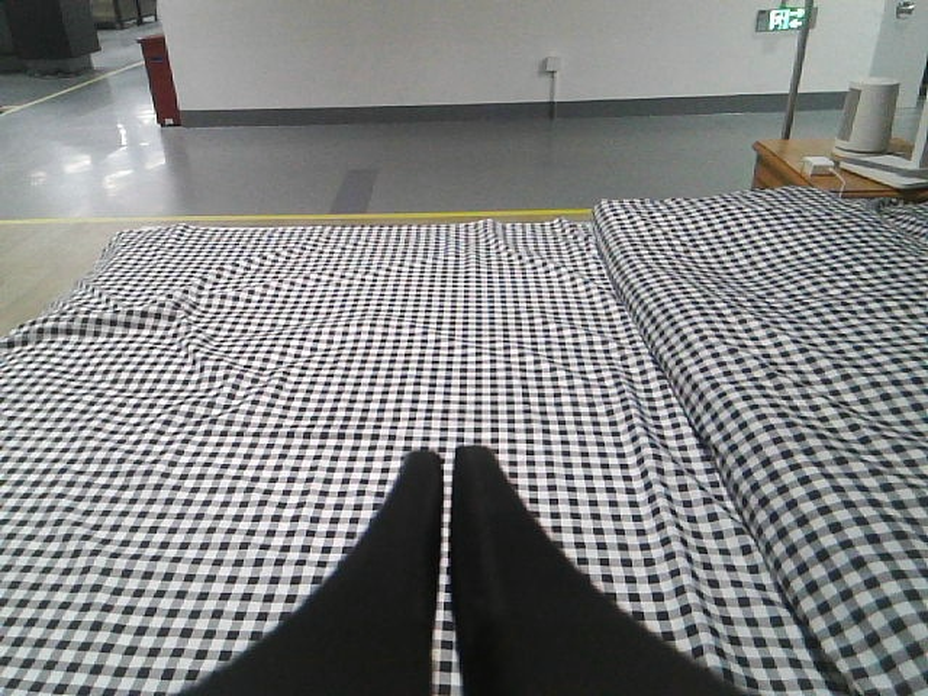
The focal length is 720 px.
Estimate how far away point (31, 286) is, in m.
2.598
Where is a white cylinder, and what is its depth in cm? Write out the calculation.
Location: (864, 131)
Opposite edges: (860, 152), (874, 77)
Size in pixels = √((874 - 860)² + (152 - 77)²) = 76 px
Real size ≈ 18.5 cm
Distance = focal length × real size / size in pixels = 720 × 18.5 / 76 = 175.3 cm
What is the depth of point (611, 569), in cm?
68.2
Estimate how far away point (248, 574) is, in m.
0.693
